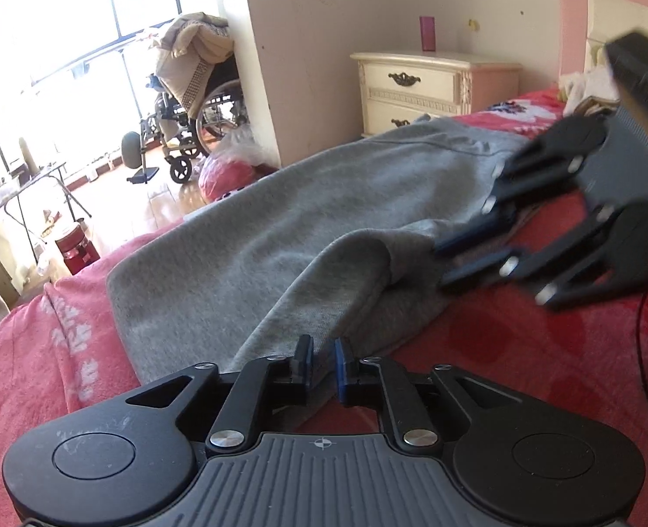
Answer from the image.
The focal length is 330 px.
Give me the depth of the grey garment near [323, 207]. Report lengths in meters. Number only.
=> 0.314
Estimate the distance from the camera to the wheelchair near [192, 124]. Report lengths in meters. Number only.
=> 1.509
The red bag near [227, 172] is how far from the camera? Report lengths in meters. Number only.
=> 1.418
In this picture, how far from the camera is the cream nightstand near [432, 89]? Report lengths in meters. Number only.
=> 0.941
